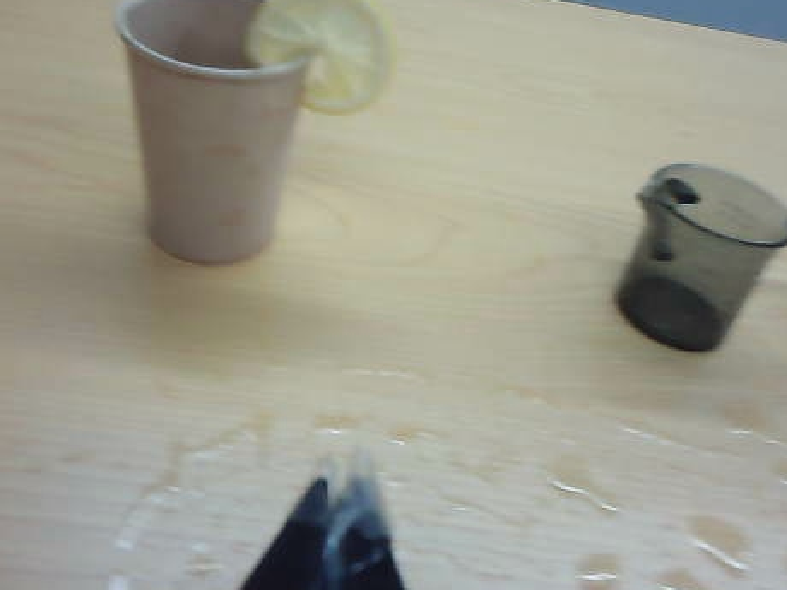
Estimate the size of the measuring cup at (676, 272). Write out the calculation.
Actual size ≈ 8.0 cm
Edge pixels: (637, 328), (742, 180)
Size in the image = sqrt((742 - 637)^2 + (328 - 180)^2) = 181 px
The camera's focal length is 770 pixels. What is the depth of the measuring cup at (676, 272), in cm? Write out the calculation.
Depth = focal length * actual size / size in the image = 770 * 8.0 / 181 = 34.0 cm
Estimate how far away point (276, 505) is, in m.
0.238
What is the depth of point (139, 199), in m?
0.350
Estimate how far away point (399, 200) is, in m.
0.388
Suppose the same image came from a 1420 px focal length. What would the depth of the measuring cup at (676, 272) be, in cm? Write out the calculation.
Depth = focal length * actual size / size in the image = 1420 * 8.0 / 181 = 62.8 cm
